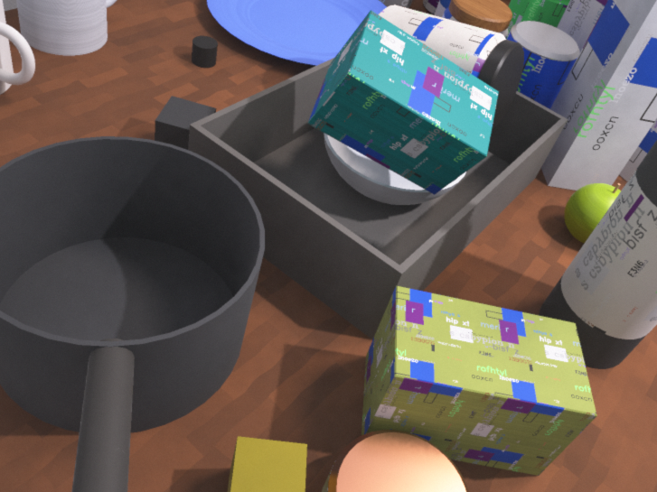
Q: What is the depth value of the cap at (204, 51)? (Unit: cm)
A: 67.4
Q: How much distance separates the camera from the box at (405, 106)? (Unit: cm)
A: 46.5
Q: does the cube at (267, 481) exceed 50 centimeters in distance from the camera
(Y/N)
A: N
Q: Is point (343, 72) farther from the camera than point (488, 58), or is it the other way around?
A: point (488, 58)
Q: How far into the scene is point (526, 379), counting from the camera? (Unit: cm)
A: 38.0
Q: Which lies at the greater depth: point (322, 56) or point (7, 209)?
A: point (322, 56)
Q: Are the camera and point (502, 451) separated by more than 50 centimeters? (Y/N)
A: N
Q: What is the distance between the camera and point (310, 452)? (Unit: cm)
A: 40.7
